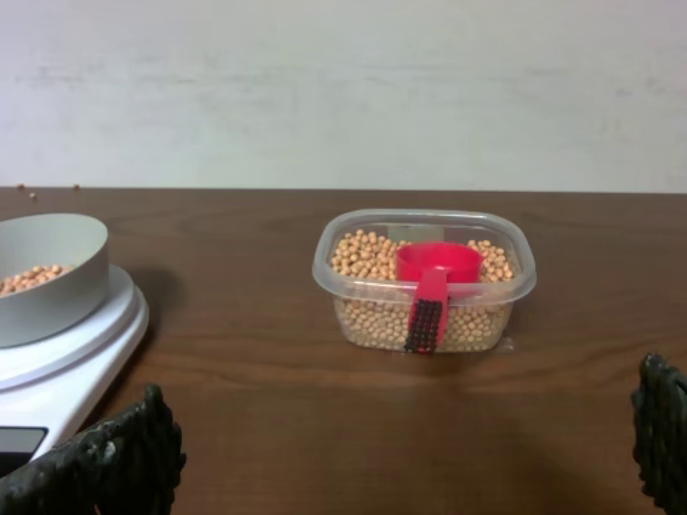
> What's the distance from the claw tips to the scale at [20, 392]? Use a full sentence.
Right now, the scale is 30.5 centimeters from the gripper tips.
